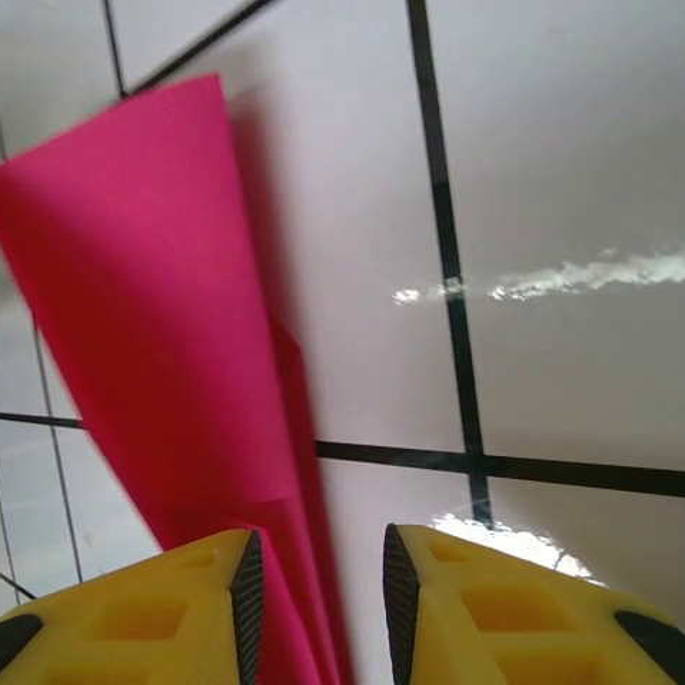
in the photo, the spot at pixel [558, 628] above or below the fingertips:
Below
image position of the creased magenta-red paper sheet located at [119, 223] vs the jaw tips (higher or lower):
Higher
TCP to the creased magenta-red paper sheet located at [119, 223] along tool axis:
73 mm
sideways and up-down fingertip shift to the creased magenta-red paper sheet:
Left 51 mm, then up 37 mm
